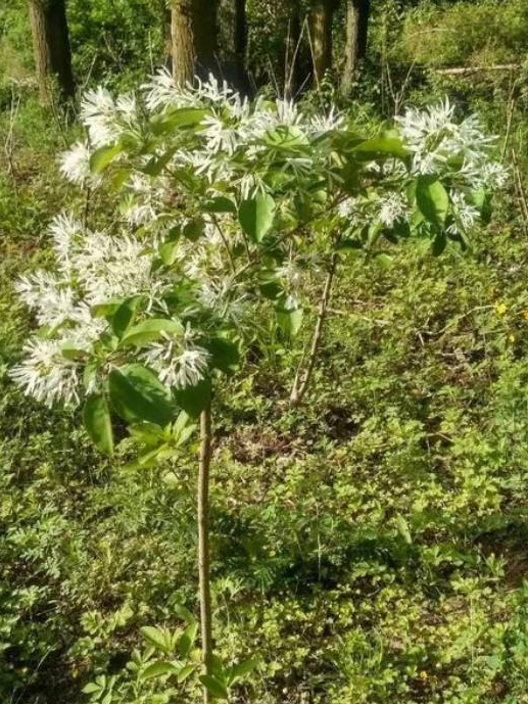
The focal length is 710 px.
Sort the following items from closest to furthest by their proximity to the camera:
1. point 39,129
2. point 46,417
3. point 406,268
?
point 46,417 < point 406,268 < point 39,129

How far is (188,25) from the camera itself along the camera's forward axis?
229 inches

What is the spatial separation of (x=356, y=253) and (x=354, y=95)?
5.15 meters

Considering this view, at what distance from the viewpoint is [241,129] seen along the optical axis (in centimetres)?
126

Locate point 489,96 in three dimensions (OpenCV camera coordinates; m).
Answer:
(2.56, -2.91, 8.21)

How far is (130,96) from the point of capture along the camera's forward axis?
1.28 m

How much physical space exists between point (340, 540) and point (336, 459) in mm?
496

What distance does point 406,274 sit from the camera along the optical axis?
4.22m

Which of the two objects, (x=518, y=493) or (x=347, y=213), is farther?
(x=518, y=493)

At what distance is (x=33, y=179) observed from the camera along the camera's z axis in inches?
231

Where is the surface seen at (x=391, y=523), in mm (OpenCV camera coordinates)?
(481, 649, 2723)

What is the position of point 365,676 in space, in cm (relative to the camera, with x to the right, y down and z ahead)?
(31, 99, 219)

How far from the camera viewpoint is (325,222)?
5.36ft

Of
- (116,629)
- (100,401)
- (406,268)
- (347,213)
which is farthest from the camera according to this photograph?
(406,268)

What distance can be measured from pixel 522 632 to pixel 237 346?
4.90ft

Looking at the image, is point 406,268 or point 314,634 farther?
point 406,268

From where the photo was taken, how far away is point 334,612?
7.99 ft

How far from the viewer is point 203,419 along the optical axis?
59.5 inches

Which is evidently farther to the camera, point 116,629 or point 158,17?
point 158,17

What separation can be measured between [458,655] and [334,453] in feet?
3.46

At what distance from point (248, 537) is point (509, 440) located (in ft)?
3.82

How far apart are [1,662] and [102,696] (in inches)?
15.2

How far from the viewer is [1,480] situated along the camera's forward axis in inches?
122
